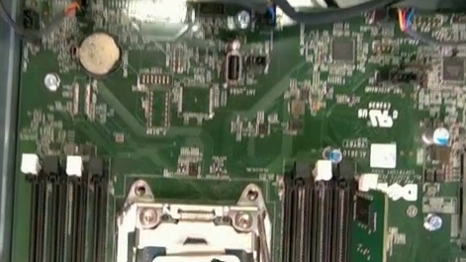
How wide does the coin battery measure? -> 21 millimetres
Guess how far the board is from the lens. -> 198 millimetres
